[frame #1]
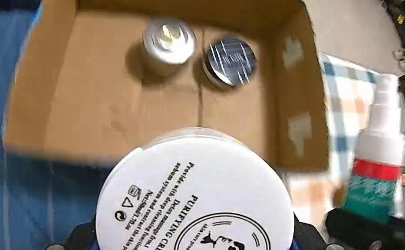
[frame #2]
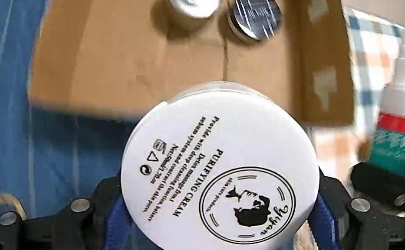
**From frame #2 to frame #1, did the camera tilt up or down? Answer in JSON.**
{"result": "up"}

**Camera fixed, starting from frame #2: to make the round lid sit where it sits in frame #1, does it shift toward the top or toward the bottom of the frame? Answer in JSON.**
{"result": "toward the bottom"}

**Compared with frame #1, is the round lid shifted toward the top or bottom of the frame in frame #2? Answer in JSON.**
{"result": "top"}

